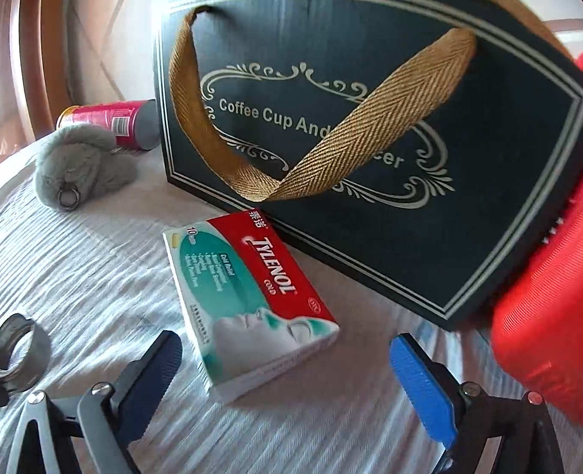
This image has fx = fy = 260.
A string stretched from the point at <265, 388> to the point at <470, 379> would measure 13 centimetres.
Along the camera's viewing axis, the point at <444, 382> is 7 centimetres out.
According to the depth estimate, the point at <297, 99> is 12 centimetres from the camera.
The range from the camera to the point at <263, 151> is 15 centimetres.
